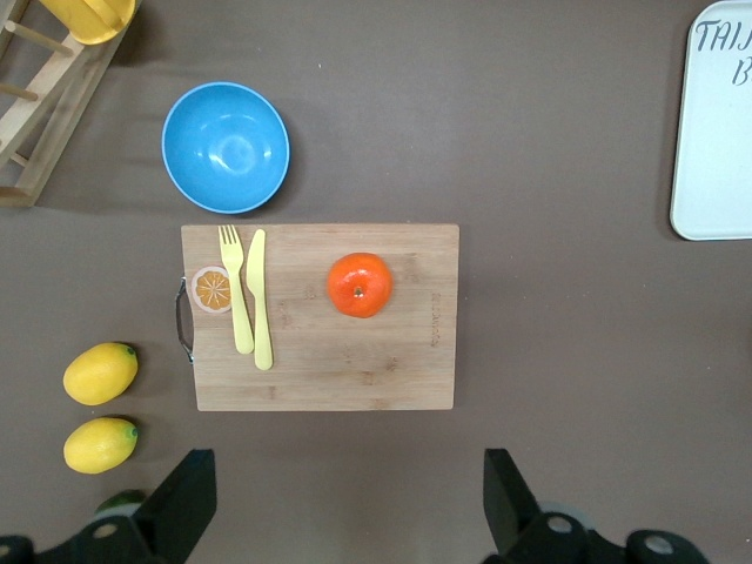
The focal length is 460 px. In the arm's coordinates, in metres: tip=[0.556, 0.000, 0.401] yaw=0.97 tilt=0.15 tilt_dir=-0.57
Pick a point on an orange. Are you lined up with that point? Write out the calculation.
Orange: at (358, 282)
Going straight down, the gripper lands at: (368, 273)
Error right in the picture ≈ -0.010 m
Error up in the picture ≈ -0.010 m
Picture right, in the arm's axes = (cos(yaw), sin(yaw)) = (cos(0.97), sin(0.97)) = (0.565, 0.825)
Picture up, in the arm's axes = (-sin(yaw), cos(yaw)) = (-0.825, 0.565)
Move = error right × picture right + error up × picture up = -0.010 × (0.565, 0.825) + (-0.010) × (-0.825, 0.565) = (0.003, -0.014) m
New position = tip + move = (0.556, 0.000) + (0.003, -0.014) = (0.559, -0.014) m
Distance to move = √(0.003² + (-0.014)²) = 0.014 m
Lined up (within 0.02 m)? 0.014 < 0.02, so yes
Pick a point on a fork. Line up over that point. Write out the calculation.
Fork: at (230, 246)
Going straight down, the gripper lands at: (368, 273)
Error right in the picture ≈ -0.161 m
Error up in the picture ≈ 0.027 m
Picture right, in the arm's axes = (cos(yaw), sin(yaw)) = (cos(0.97), sin(0.97)) = (0.565, 0.825)
Picture up, in the arm's axes = (-sin(yaw), cos(yaw)) = (-0.825, 0.565)
Move = error right × picture right + error up × picture up = -0.161 × (0.565, 0.825) + 0.027 × (-0.825, 0.565) = (-0.113, -0.118) m
New position = tip + move = (0.556, 0.000) + (-0.113, -0.118) = (0.443, -0.118) m
Distance to move = √((-0.113)² + (-0.118)²) = 0.163 m
Lined up before moving (within 0.02 m)? 0.163 ≥ 0.02, so no
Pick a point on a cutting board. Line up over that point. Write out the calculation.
Cutting board: at (384, 361)
Going straight down, the gripper lands at: (368, 273)
Error right in the picture ≈ 0.017 m
Error up in the picture ≈ -0.123 m
Picture right, in the arm's axes = (cos(yaw), sin(yaw)) = (cos(0.97), sin(0.97)) = (0.565, 0.825)
Picture up, in the arm's axes = (-sin(yaw), cos(yaw)) = (-0.825, 0.565)
Move = error right × picture right + error up × picture up = 0.017 × (0.565, 0.825) + (-0.123) × (-0.825, 0.565) = (0.111, -0.055) m
New position = tip + move = (0.556, 0.000) + (0.111, -0.055) = (0.667, -0.055) m
Distance to move = √(0.111² + (-0.055)²) = 0.124 m
Lined up before moving (within 0.02 m)? 0.124 ≥ 0.02, so no
